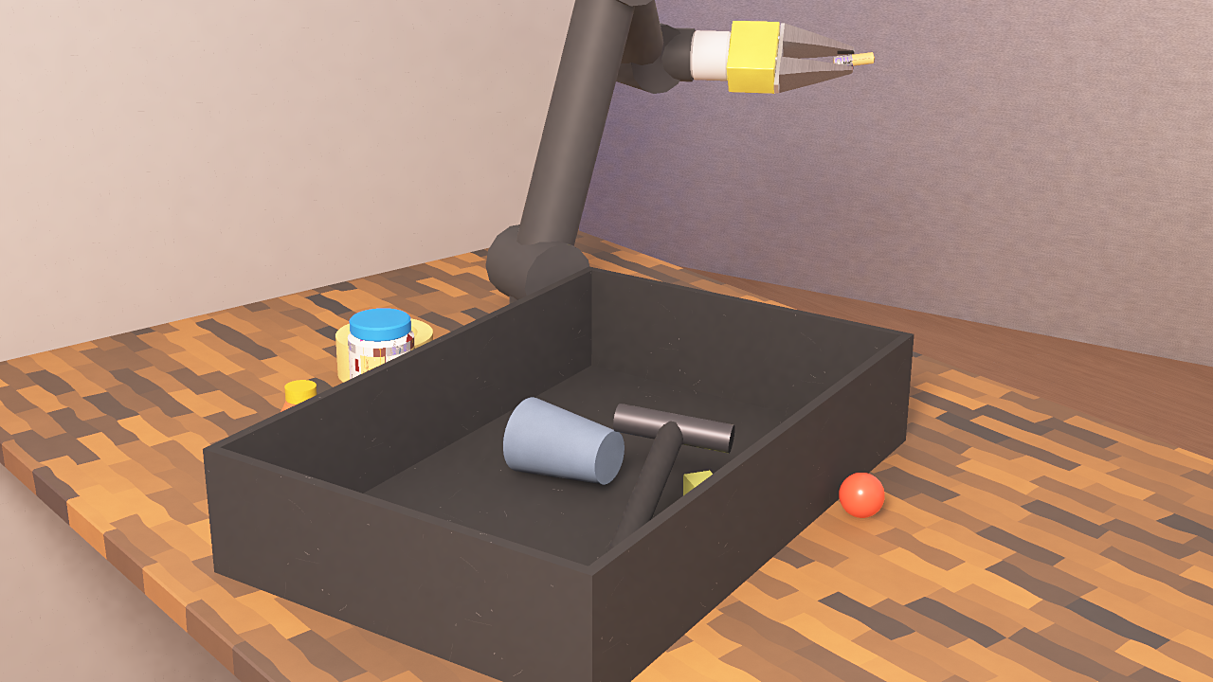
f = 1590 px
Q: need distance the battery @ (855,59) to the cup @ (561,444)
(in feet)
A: 2.5
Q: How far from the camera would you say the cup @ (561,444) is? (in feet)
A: 5.0
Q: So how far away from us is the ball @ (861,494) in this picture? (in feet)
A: 4.9
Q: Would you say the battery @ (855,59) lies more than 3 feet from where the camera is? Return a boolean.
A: True
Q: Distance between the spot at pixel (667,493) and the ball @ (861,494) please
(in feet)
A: 0.6
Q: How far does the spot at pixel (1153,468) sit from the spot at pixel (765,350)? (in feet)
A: 1.4
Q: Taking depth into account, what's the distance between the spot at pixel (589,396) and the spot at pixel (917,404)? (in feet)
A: 1.2
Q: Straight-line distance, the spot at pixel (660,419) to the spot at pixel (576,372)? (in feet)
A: 1.2
